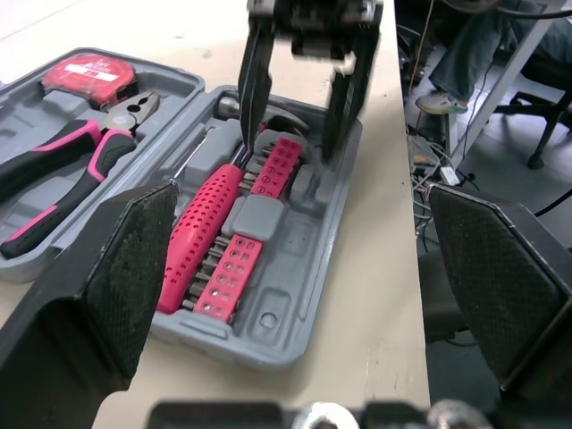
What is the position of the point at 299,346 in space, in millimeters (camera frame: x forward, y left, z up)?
(151, -6, -57)

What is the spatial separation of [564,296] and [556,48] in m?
1.378

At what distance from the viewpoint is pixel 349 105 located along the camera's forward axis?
20.0 centimetres

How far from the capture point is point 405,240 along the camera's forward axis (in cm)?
22.8

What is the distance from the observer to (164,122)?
0.761 feet

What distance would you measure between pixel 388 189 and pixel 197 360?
179 mm

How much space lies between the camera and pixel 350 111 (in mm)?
202

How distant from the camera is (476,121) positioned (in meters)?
1.073

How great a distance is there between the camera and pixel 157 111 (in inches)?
9.62

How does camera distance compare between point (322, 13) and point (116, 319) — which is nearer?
point (116, 319)

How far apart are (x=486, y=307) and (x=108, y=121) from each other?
0.771ft

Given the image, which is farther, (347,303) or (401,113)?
(401,113)

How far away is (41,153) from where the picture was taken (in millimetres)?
198

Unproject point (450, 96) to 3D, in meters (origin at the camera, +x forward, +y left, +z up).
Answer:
(1.181, -0.557, 0.401)

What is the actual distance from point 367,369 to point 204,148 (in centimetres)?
16.0

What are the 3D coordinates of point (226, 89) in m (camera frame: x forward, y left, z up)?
(0.262, 0.045, 0.094)

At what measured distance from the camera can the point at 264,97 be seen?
227mm

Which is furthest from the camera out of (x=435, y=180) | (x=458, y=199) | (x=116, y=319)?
(x=435, y=180)

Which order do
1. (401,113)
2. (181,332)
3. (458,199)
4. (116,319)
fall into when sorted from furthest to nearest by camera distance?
(401,113)
(181,332)
(458,199)
(116,319)

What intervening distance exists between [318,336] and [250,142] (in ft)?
0.418

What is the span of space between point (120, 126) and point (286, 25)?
0.122m

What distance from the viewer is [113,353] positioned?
0.063 m
